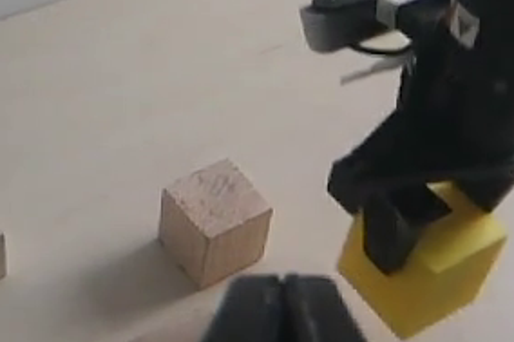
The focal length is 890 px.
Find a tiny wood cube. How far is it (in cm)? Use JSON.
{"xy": [214, 216], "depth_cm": 53.3}
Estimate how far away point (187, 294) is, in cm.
54.9
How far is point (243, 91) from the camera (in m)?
0.699
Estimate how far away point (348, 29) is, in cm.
48.7
